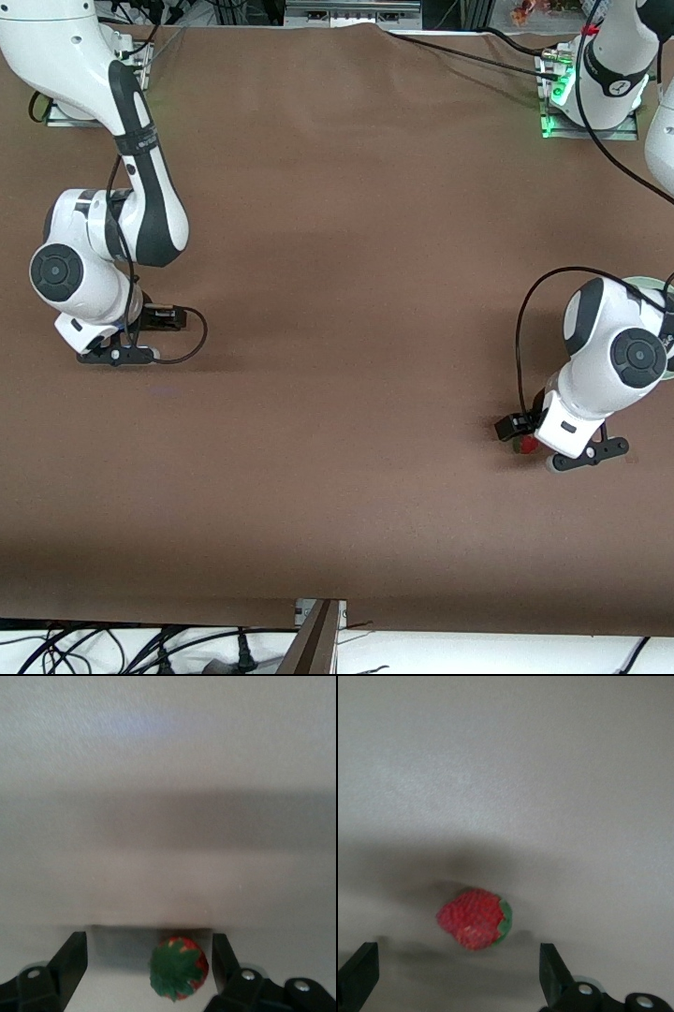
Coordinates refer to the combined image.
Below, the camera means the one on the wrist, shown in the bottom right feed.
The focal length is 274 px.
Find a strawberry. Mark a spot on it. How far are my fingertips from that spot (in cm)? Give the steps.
Where the fingertips would meet: at (459, 949), depth ≈ 16.4 cm
Strawberry: at (475, 920), depth ≈ 13.7 cm
Ahead = object depth − fingertip depth = 13.7 − 16.4 = -2.7 cm
Right of the fingertips ≈ 0.9 cm
Down from the fingertips ≈ -2.5 cm
Distance = √(ahead² + right² + down²) = √((-2.7)² + 0.9² + (-2.5)²) = 3.8 cm
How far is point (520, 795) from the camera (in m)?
0.152
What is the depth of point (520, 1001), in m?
0.160
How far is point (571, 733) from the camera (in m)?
0.152
